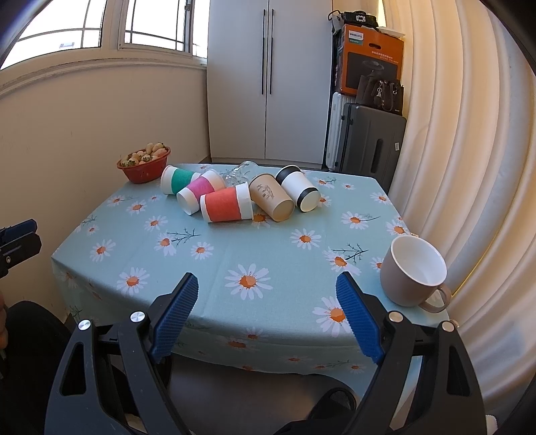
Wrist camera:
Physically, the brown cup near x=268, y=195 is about 10 cm in length.
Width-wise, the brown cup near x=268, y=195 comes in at 5 cm.
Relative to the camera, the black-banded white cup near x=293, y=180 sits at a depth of 42 cm.
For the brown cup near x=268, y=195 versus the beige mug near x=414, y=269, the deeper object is the brown cup.
